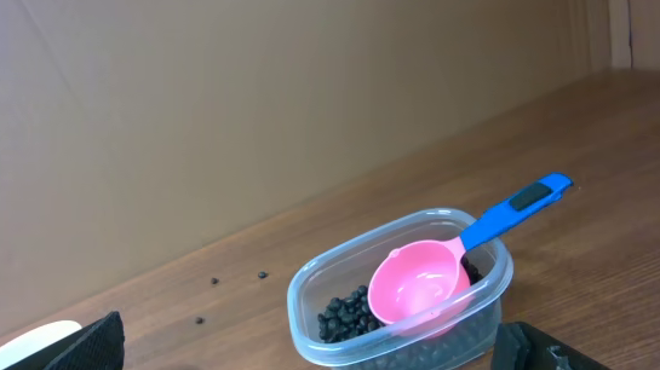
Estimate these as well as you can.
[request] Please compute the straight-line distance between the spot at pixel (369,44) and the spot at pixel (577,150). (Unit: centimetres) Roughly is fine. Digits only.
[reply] 30
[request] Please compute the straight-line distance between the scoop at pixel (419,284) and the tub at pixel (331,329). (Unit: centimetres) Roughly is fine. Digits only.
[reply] 8
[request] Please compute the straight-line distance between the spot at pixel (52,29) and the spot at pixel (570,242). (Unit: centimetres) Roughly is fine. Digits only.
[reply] 64
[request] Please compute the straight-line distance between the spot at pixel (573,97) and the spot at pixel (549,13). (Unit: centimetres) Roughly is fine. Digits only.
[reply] 13
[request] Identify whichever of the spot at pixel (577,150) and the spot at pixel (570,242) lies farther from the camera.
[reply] spot at pixel (577,150)
